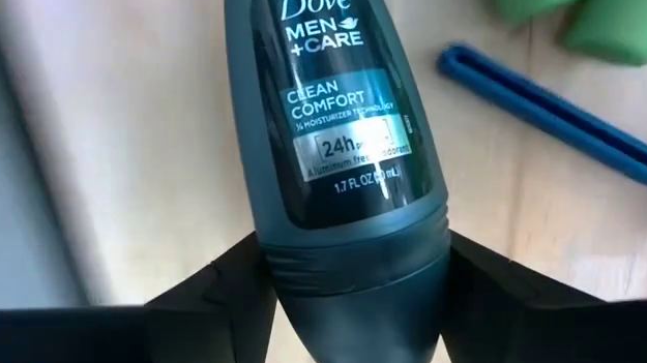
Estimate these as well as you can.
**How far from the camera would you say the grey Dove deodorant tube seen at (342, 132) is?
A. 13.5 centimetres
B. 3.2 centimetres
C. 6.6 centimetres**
C

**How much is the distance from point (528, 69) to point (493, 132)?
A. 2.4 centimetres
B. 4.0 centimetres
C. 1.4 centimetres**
A

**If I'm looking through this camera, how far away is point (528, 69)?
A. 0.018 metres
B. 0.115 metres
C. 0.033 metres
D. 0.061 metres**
B

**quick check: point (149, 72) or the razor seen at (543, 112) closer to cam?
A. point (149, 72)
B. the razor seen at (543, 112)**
B

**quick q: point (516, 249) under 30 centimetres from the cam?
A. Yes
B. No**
A

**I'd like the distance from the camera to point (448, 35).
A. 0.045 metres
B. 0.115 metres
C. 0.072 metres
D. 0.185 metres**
B

